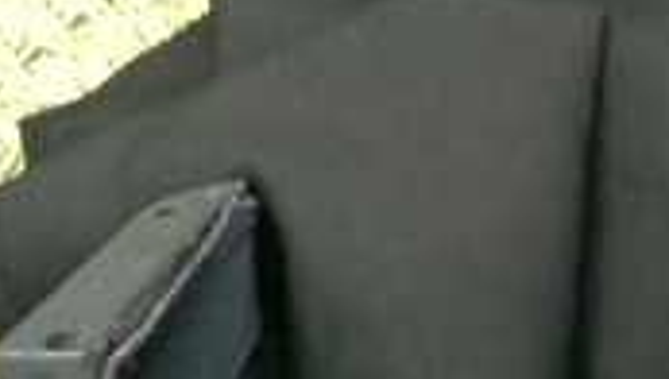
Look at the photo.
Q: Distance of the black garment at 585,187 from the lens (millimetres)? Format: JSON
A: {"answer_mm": 94}
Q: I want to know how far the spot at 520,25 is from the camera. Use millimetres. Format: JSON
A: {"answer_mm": 107}
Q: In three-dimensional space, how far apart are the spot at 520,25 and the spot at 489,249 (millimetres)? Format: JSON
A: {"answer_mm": 32}
